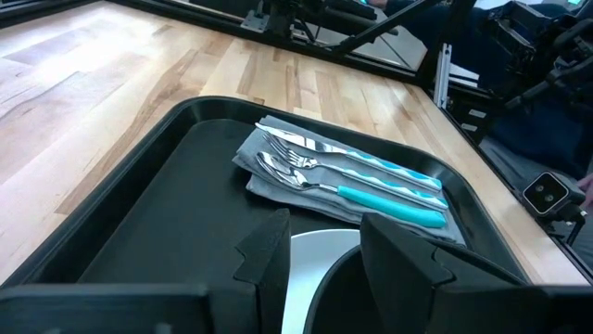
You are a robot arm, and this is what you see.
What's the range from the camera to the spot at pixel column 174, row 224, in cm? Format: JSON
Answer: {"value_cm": 23.7}
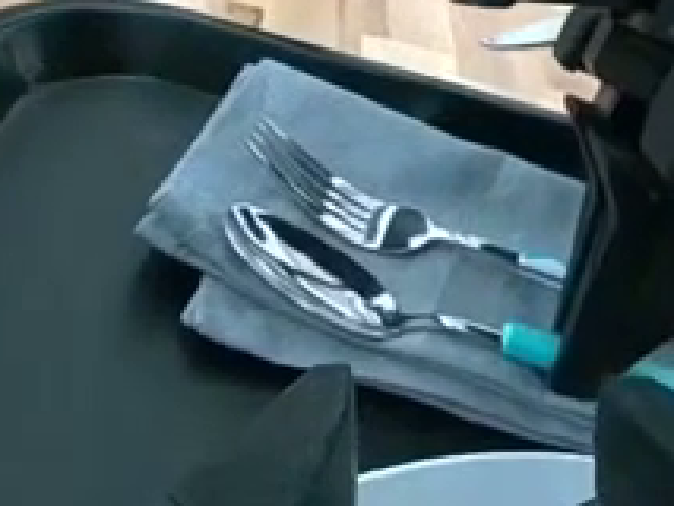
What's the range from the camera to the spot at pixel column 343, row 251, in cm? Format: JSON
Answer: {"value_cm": 31.4}
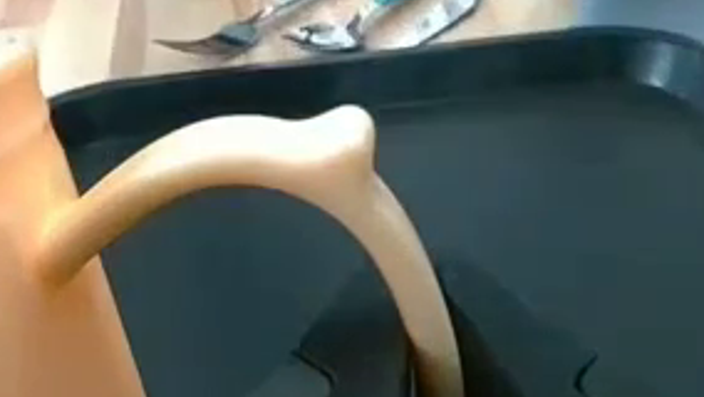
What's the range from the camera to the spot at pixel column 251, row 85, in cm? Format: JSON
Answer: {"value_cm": 39.3}
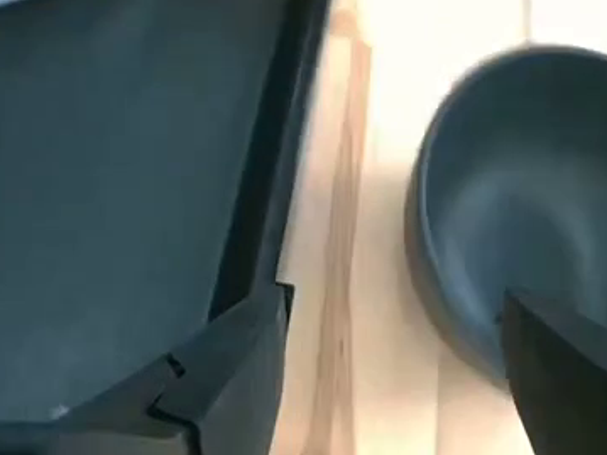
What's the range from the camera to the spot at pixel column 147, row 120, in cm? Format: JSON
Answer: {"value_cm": 25.6}
